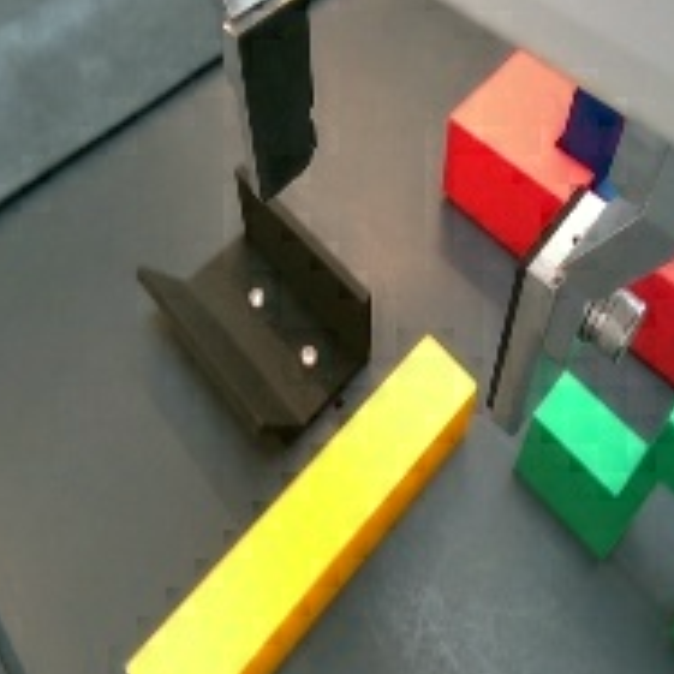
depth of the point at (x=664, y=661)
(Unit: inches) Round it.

It's 11in away.

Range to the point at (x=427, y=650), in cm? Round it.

Approximately 28cm.

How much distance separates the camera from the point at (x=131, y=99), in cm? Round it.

Looks like 48cm.

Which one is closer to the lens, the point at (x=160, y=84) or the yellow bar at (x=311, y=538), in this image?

The yellow bar at (x=311, y=538) is closer to the camera.

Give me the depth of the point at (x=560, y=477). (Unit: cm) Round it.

Close to 29cm.

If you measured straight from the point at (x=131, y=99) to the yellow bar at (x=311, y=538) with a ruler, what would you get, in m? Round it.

The distance is about 0.34m.

